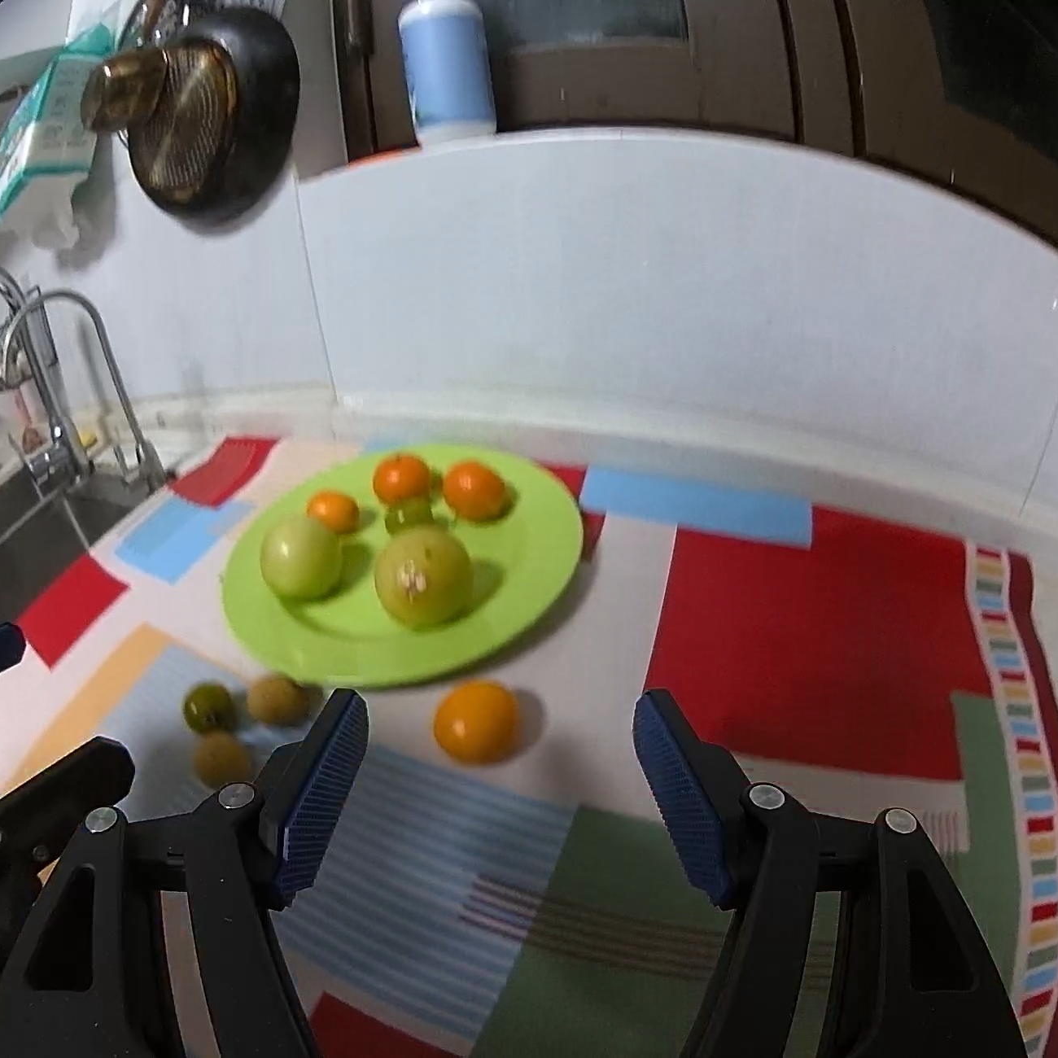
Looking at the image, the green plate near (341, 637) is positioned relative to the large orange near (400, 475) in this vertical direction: down.
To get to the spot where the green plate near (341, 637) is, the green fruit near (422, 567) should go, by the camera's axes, 48 mm left, 37 mm down and 25 mm forward.
